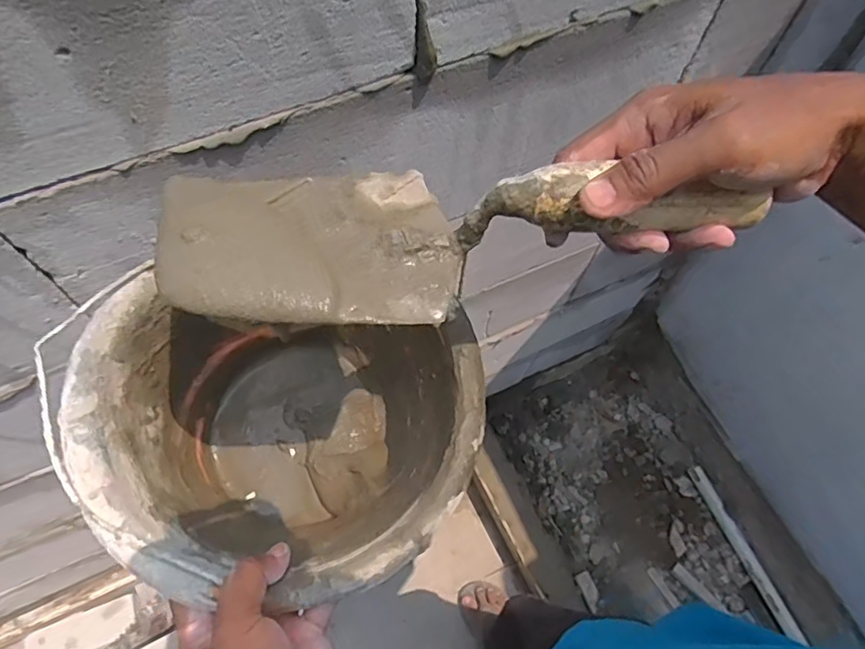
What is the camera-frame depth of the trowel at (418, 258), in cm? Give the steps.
Opposite edges: (155, 242), (758, 222)
Real size across the line of sight ≈ 29.0 cm
Apparent size = √((758 − 155)² + (242 − 222)²) = 603 px
Focal length ≈ 580 px
Depth = focal length × real size / apparent size = 580 × 29.0 / 603 = 27.9 cm
